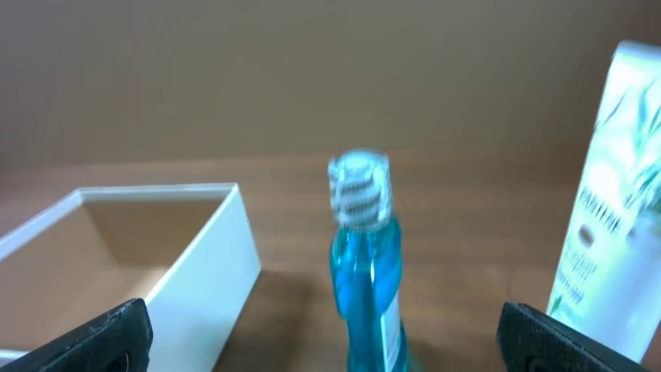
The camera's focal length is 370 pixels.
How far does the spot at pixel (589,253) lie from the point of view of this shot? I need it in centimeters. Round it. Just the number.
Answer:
18
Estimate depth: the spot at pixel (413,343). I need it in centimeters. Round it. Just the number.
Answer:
29
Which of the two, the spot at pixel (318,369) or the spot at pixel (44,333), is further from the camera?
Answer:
spot at pixel (44,333)
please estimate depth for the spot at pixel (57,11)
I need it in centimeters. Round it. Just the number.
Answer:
59
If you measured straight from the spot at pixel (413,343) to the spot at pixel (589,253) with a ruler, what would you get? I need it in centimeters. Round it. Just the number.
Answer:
15
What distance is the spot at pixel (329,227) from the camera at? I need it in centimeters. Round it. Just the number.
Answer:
44
